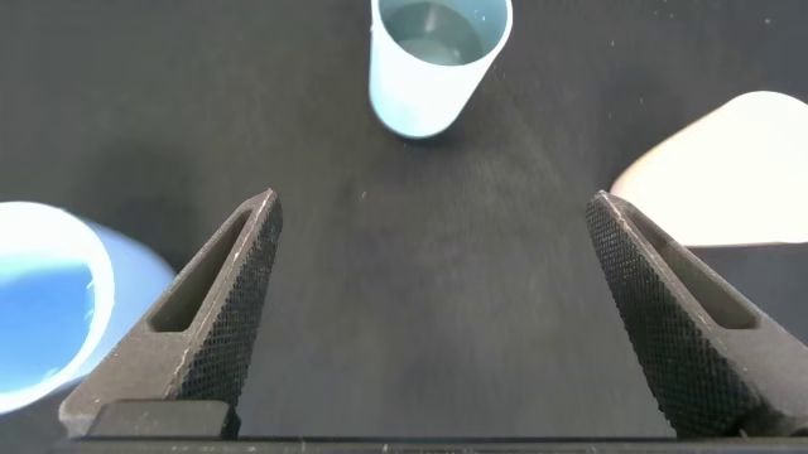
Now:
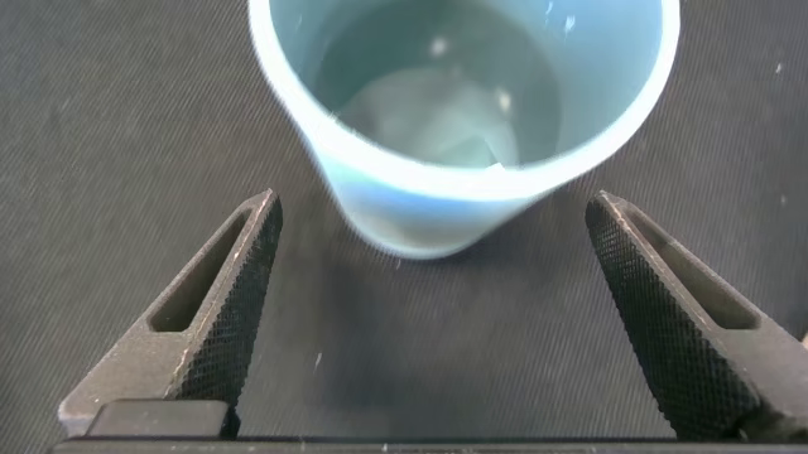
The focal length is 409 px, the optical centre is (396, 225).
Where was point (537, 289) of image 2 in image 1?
[478, 159]
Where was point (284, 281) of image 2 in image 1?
[344, 153]
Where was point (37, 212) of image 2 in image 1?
[203, 114]
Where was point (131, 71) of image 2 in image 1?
[251, 35]
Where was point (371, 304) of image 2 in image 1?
[391, 165]
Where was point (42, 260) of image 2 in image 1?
[207, 141]
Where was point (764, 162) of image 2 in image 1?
[601, 95]
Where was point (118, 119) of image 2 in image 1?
[245, 63]
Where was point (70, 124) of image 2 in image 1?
[219, 65]
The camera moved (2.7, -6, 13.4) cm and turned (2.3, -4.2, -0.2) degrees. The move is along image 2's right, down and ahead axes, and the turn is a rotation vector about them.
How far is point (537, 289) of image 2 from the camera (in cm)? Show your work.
Same point in image 1: (478, 159)
Lens distortion: small
Without the rotation = (478, 159) rotated by (-2.3, 4.2, 0.2) degrees = (509, 175)
Parallax in y = 175 - 289 = -114 px
Pixels from centre = 175 - 225 = -50 px
Depth = (focal length * move down - pixels from centre * move ahead) / parallax = (409 * (-6) - (-50) * 13.4) / (-114) = (-2454 - (-670)) / (-114) = -1784 / (-114) = 15.6 cm
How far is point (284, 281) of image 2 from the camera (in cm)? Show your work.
Same point in image 1: (344, 153)
Lens distortion: small
Without the rotation = (344, 153) rotated by (-2.3, 4.2, 0.2) degrees = (375, 170)
Parallax in y = 170 - 281 = -111 px
Pixels from centre = 170 - 225 = -55 px
Depth = (focal length * move down - pixels from centre * move ahead) / parallax = (409 * (-6) - (-55) * 13.4) / (-111) = (-2454 - (-737)) / (-111) = -1717 / (-111) = 15.5 cm
